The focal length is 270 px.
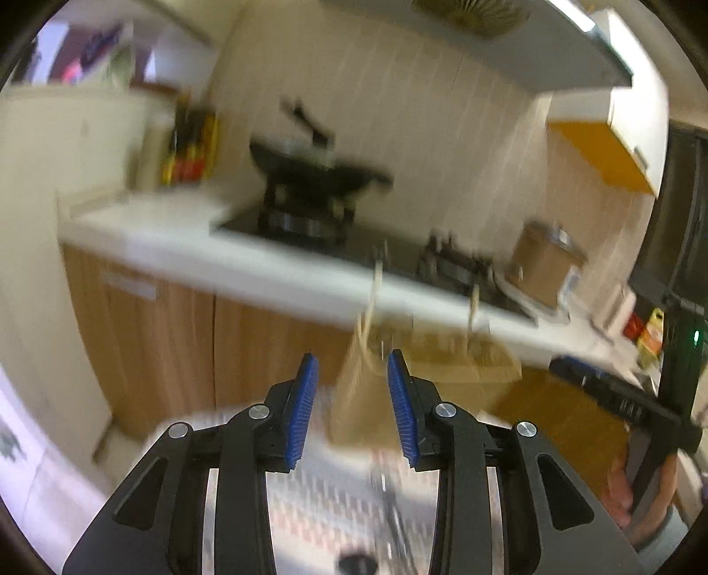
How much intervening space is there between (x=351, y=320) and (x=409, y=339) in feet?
0.398

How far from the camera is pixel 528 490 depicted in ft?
0.138

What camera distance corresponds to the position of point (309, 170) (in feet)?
1.525

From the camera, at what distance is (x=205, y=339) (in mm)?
413

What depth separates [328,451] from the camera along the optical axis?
26.7cm

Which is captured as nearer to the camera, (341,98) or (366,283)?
(366,283)

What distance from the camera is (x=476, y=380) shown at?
0.758 feet

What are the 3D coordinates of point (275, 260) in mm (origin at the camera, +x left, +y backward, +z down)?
(115, -384, -47)

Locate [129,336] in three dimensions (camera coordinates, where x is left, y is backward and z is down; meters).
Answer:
(0.447, -0.401, 0.088)

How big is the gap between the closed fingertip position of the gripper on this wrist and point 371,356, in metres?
0.088

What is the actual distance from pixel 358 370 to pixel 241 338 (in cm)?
26.9

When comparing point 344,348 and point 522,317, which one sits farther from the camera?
point 522,317

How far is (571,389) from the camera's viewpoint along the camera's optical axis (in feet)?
1.903

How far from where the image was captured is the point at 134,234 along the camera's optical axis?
0.310 m

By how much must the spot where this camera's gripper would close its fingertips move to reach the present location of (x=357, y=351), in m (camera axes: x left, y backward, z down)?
(-0.004, -0.103, 0.017)

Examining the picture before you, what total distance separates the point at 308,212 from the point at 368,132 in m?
0.421

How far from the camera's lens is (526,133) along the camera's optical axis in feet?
2.532

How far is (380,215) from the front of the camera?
916mm

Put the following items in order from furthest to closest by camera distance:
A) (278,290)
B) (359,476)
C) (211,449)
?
1. (278,290)
2. (359,476)
3. (211,449)

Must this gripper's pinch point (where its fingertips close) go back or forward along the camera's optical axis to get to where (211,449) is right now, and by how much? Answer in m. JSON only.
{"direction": "back", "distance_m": 0.070}

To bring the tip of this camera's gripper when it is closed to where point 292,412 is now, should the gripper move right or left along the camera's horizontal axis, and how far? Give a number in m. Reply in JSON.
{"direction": "left", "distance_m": 0.020}

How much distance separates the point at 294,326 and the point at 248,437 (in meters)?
0.342

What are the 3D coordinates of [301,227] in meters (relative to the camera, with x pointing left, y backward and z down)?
(0.109, -0.547, -0.135)

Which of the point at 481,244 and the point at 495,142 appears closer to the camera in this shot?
the point at 495,142

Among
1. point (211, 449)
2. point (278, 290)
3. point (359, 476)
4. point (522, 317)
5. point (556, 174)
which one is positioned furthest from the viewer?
point (556, 174)

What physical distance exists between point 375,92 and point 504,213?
664mm

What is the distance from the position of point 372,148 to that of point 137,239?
746 millimetres
